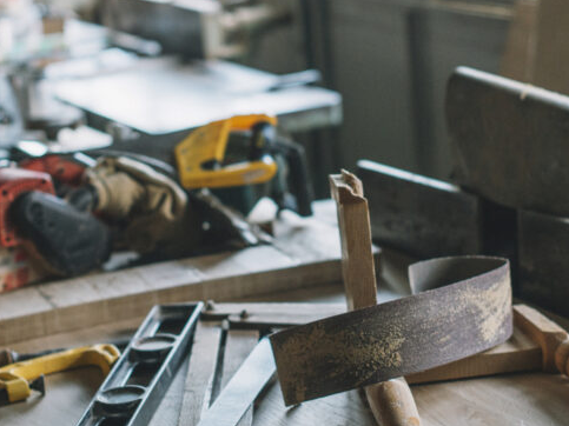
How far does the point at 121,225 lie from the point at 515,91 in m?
0.69

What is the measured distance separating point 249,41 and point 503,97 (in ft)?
8.31

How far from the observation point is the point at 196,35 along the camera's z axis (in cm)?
405

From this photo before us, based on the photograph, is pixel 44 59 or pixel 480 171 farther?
pixel 44 59

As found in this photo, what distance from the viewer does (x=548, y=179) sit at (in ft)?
5.24

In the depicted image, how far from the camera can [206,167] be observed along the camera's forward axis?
2.01 m

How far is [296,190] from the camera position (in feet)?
6.87

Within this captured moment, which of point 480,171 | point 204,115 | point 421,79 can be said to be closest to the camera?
point 480,171

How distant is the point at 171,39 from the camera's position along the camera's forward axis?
421cm

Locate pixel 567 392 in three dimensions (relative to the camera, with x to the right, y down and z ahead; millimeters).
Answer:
(332, 211, 1370)

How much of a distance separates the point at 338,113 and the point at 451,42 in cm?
73

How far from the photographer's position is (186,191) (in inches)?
78.1

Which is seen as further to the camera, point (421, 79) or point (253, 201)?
point (421, 79)

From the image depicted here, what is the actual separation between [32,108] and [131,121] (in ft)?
0.94

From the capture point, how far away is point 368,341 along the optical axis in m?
1.29

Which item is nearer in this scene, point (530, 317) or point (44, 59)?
point (530, 317)

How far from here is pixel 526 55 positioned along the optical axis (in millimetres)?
3383

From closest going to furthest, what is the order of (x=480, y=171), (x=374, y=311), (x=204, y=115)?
1. (x=374, y=311)
2. (x=480, y=171)
3. (x=204, y=115)

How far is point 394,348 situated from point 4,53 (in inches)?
105

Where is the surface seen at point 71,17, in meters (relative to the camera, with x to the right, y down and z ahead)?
(-0.81, -0.74, 4.51)

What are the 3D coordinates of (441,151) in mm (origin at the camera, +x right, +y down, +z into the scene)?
(543, -214, 4086)

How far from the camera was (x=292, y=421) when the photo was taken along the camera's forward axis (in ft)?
4.40

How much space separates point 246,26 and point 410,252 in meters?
2.37
